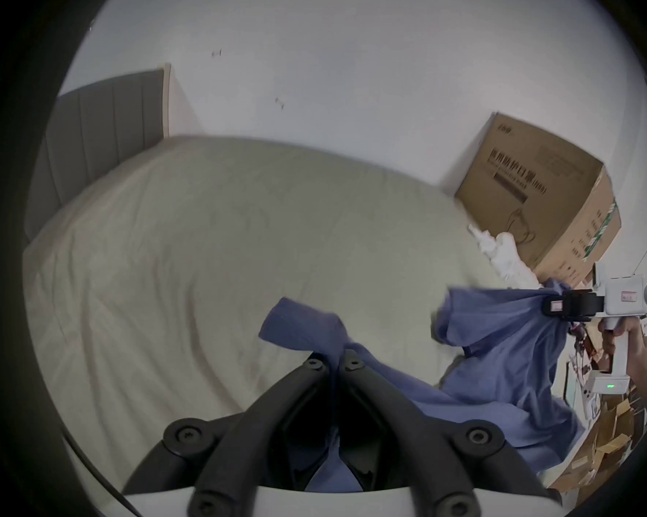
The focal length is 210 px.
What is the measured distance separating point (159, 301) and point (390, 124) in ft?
3.095

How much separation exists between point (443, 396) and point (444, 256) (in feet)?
1.090

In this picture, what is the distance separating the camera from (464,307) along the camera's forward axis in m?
0.303

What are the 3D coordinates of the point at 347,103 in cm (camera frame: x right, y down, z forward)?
(8.9, -62.9, 68.2)

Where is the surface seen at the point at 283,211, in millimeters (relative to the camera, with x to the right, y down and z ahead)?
(-81, -96, 410)

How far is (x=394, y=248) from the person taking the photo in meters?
0.406

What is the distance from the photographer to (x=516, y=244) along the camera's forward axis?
501 millimetres

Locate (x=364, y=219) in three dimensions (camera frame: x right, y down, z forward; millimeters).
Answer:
(93, -88, 458)

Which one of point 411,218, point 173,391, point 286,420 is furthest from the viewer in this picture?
point 411,218

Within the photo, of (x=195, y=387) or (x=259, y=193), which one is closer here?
(x=195, y=387)

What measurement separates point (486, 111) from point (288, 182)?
0.961 metres

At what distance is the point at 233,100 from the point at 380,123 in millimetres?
637

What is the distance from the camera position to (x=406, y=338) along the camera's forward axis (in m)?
0.263

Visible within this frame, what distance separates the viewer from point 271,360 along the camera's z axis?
0.209m

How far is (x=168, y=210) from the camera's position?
0.340m

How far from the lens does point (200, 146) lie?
2.044ft

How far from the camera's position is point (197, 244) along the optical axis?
11.74 inches

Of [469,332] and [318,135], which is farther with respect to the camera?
[318,135]

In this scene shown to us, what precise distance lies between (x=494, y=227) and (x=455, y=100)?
0.572 metres

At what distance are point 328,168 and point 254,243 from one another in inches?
17.28

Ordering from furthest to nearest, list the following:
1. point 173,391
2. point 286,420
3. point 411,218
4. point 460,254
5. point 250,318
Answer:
point 411,218 > point 460,254 > point 250,318 > point 173,391 > point 286,420

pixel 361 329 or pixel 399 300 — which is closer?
pixel 361 329

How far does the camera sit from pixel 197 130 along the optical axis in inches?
29.50
